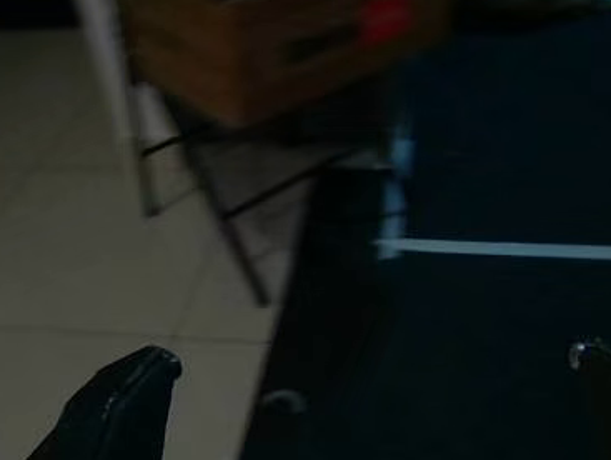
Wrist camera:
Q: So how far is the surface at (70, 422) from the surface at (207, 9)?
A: 86.2 centimetres
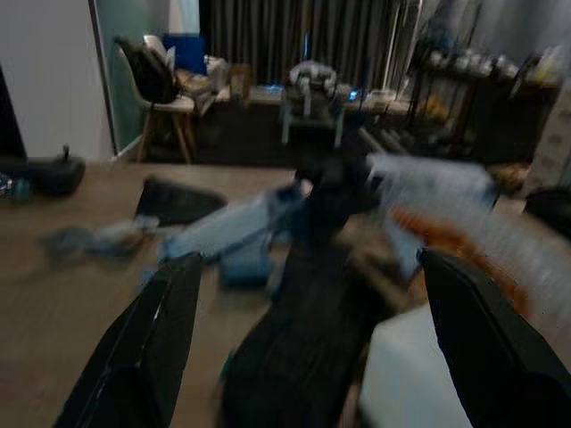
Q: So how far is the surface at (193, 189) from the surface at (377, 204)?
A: 23.9 centimetres
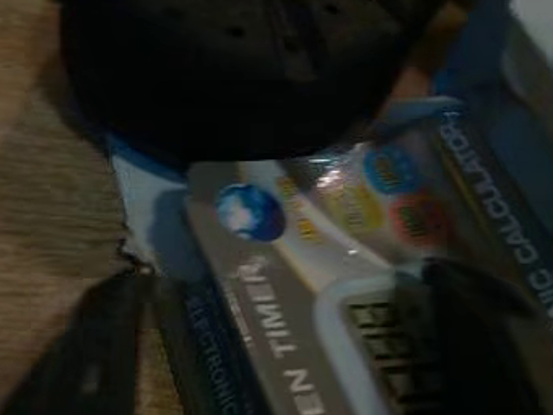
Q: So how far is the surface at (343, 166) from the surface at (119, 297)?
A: 4.9 centimetres
